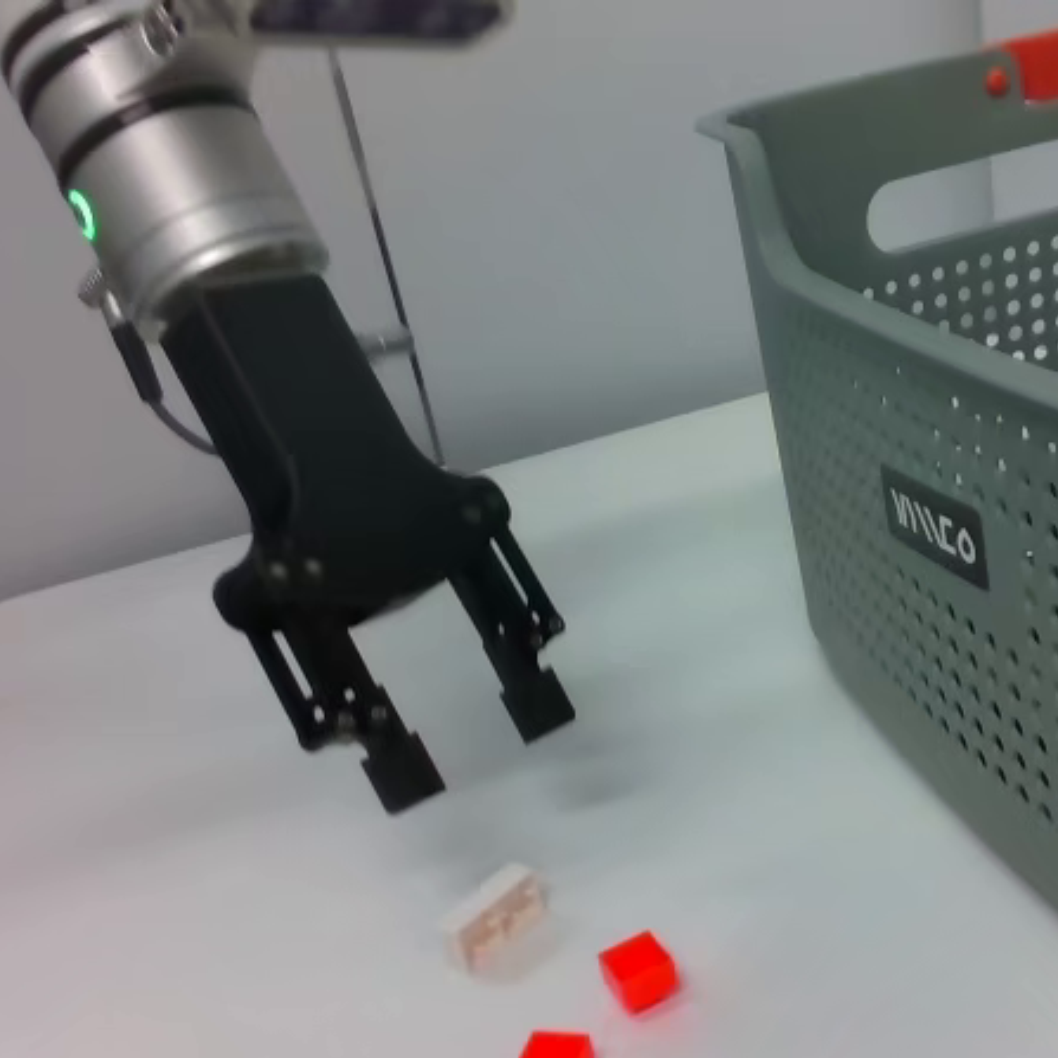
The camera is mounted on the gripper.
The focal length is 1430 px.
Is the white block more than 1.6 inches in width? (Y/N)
N.
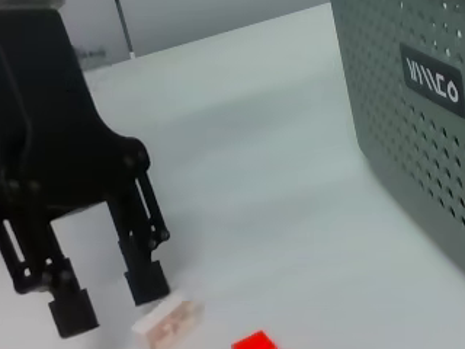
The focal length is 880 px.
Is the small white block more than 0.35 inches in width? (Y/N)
Y.
